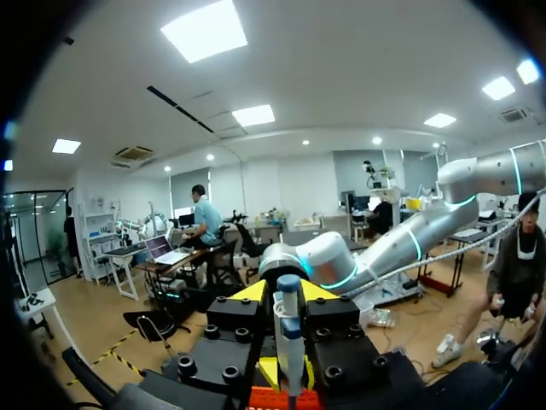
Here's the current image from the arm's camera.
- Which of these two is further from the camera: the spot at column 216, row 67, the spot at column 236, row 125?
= spot at column 236, row 125
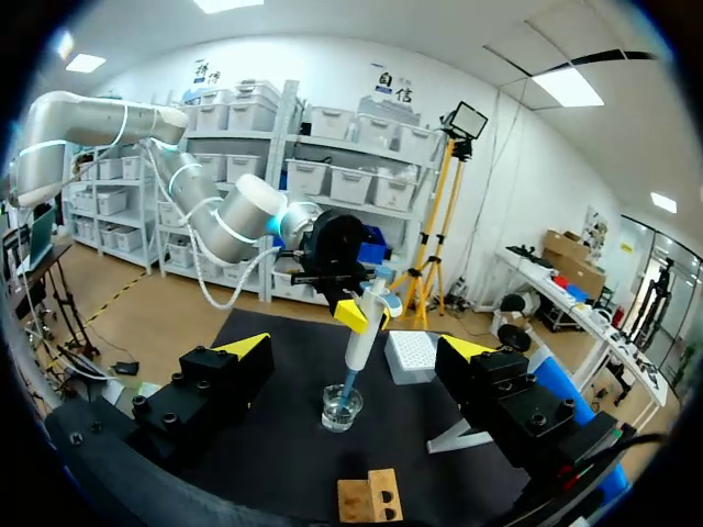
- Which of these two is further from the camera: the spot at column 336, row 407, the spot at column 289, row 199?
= spot at column 289, row 199
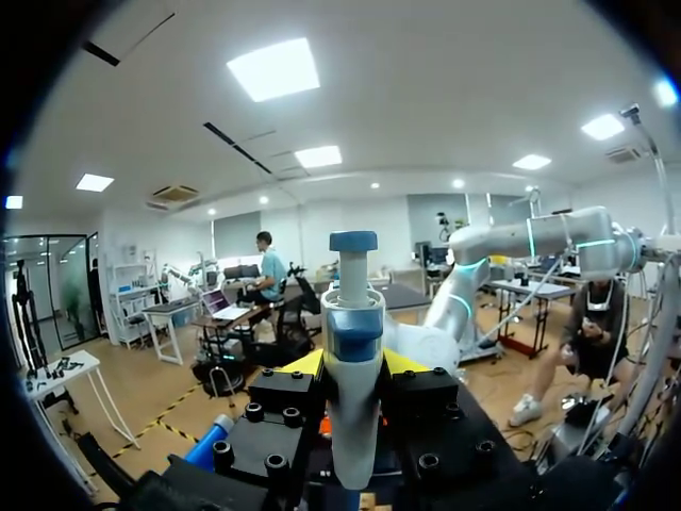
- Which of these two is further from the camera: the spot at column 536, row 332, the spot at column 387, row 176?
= spot at column 387, row 176
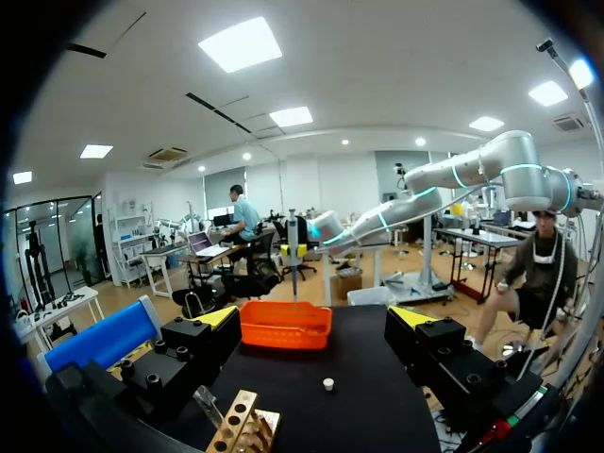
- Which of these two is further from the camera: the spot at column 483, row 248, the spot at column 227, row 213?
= spot at column 227, row 213
